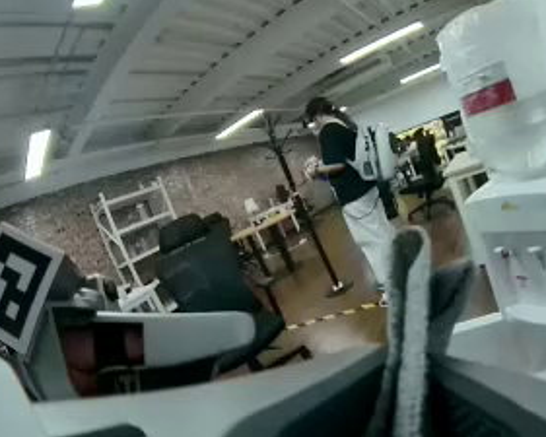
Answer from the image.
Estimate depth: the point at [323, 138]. 208.1 centimeters.
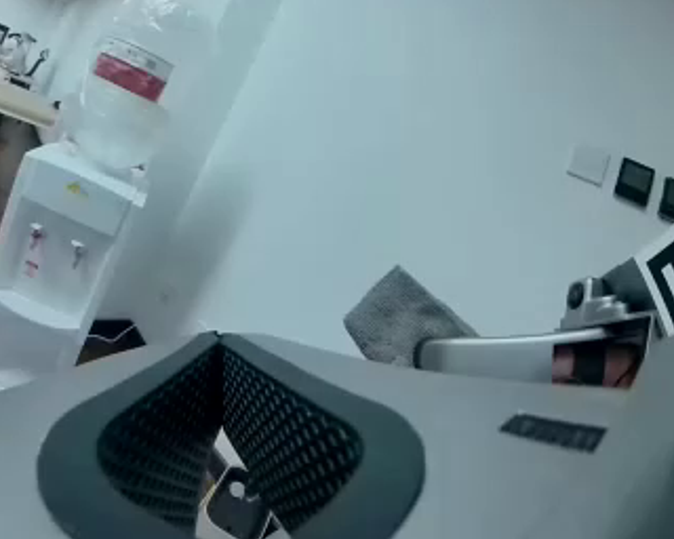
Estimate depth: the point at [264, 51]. 110.4 centimeters.
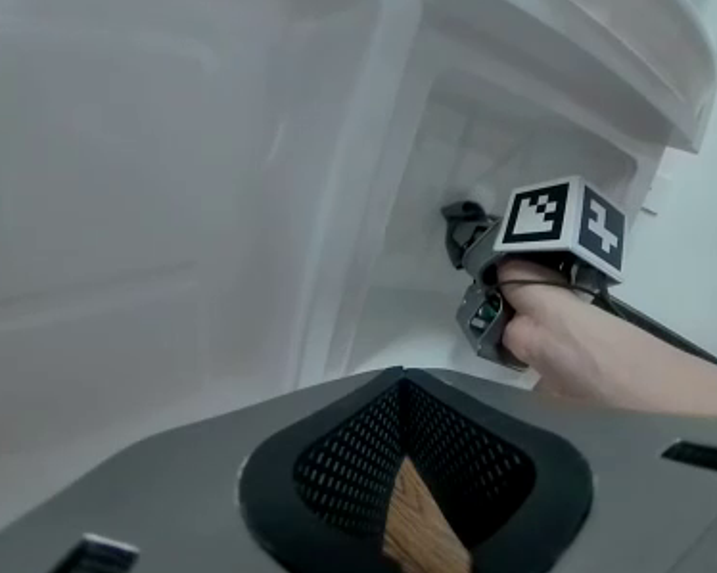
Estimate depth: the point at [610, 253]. 15.3 centimeters.
